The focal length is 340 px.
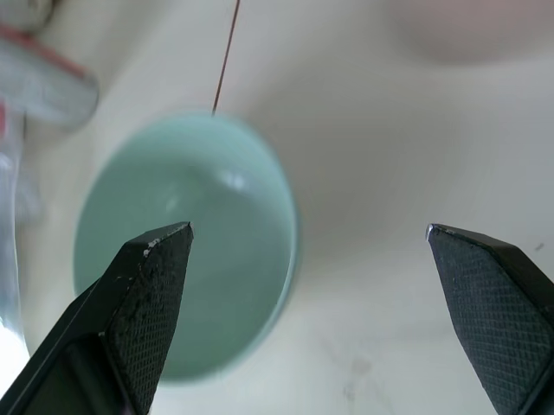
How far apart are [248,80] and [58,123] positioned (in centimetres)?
15.5

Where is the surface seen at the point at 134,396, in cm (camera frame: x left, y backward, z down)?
(2.6, -6.3, 3.5)

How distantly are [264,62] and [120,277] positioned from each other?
0.585 ft

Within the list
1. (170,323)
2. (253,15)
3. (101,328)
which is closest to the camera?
(101,328)

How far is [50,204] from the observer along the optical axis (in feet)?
0.857

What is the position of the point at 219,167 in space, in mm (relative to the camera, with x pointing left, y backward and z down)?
(30, -181, -22)

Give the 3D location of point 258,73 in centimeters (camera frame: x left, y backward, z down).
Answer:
(1.1, -20.9, -8.3)

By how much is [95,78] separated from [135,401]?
27.0 cm

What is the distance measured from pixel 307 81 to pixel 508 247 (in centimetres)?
15.0

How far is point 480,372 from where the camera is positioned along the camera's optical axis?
7.5cm

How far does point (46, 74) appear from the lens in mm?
226

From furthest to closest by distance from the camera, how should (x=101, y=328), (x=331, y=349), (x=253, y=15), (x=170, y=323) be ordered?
(x=253, y=15)
(x=331, y=349)
(x=170, y=323)
(x=101, y=328)

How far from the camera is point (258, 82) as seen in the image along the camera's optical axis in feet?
0.681

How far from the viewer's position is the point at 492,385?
0.233 feet

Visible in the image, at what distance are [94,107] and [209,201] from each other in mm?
141

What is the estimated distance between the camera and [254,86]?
0.683ft

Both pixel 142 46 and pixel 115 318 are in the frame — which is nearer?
pixel 115 318

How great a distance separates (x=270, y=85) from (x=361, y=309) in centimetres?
13.6

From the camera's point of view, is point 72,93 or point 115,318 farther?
point 72,93

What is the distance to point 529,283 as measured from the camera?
64mm

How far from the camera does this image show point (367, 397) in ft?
0.500

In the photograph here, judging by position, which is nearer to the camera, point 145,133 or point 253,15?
point 145,133

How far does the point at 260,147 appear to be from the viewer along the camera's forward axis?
159 millimetres
